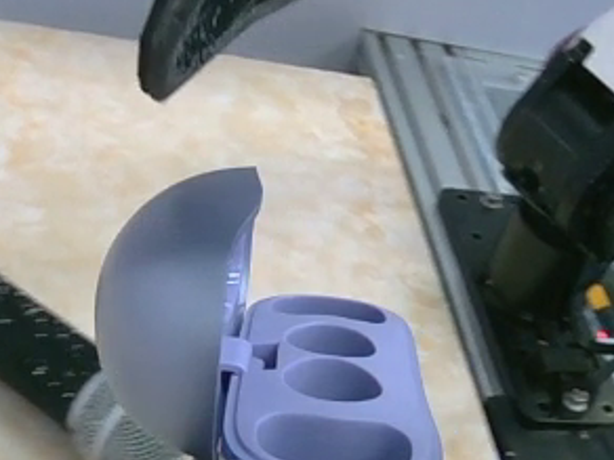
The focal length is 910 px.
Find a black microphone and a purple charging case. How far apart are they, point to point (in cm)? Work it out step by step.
Black microphone: pixel (32, 351), depth ≈ 40.0 cm
Purple charging case: pixel (274, 387), depth ≈ 11.7 cm
Offset across the image ≈ 12.0 cm
Depth offset = 40.0 - 11.7 = 28.3 cm
Straight-line distance = √(offset across the image² + depth offset²) = √(12.0² + 28.3²) = 30.7 cm
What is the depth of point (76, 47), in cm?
63.8
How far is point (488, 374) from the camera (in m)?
0.512
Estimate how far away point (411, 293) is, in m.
0.547
